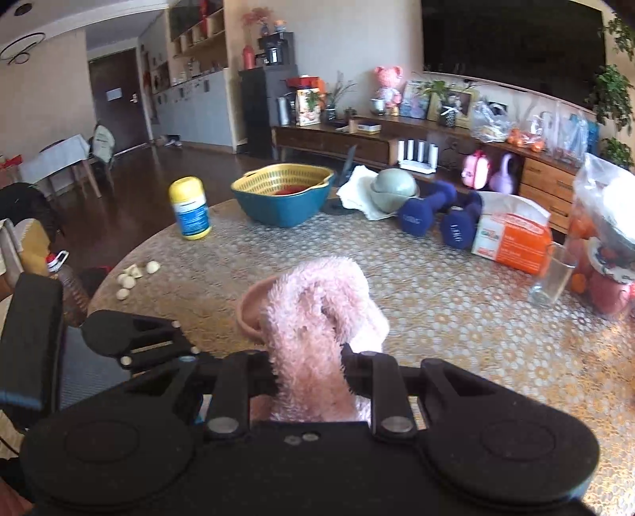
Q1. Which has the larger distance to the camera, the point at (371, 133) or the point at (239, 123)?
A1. The point at (239, 123).

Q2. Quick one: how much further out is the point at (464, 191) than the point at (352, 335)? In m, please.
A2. 1.36 metres.

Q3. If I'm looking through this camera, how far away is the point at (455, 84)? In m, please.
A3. 1.44 metres.

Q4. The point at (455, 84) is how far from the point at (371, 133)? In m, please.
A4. 0.69 metres.

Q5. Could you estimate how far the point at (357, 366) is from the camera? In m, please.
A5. 0.10 metres.

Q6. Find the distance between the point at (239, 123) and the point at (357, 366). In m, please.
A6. 3.27 metres.

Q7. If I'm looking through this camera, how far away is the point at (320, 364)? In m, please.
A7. 0.10 metres.

